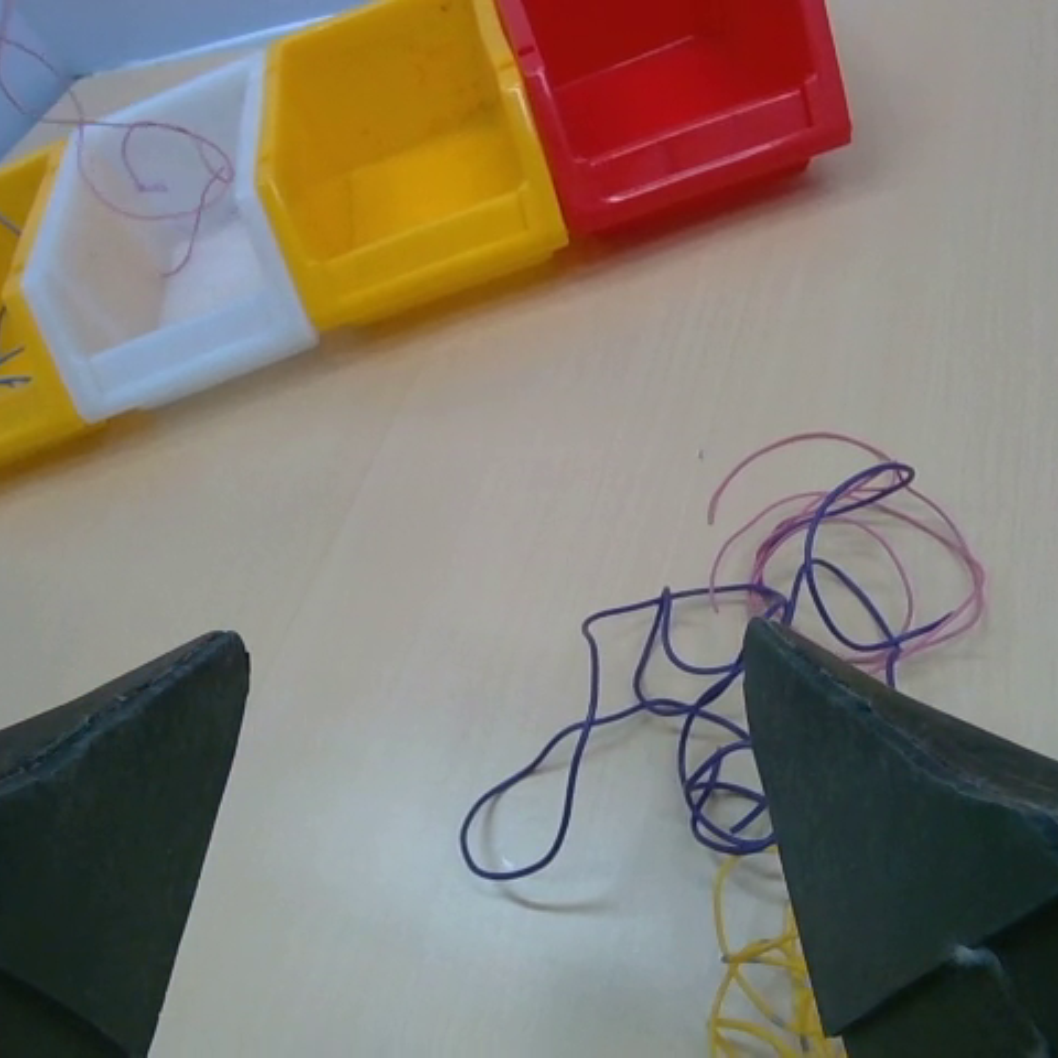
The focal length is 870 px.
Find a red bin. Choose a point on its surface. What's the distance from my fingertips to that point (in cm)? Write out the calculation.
Where the fingertips would meet: pixel (491, 648), depth ≈ 14.9 cm
Red bin: pixel (673, 104), depth ≈ 44.3 cm
Forward = object depth - fingertip depth = 44.3 - 14.9 = 29.4 cm
Right of the fingertips ≈ 8.3 cm
Down from the fingertips ≈ -24.0 cm
Straight-line distance = √(forward² + right² + down²) = √(29.4² + 8.3² + (-24.0)²) = 38.8 cm
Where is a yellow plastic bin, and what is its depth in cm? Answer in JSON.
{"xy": [402, 166], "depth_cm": 49.0}
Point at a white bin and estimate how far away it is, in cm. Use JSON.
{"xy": [144, 358], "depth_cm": 39.3}
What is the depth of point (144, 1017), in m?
0.109
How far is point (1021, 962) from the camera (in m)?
0.066
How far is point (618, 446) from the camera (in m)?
0.329
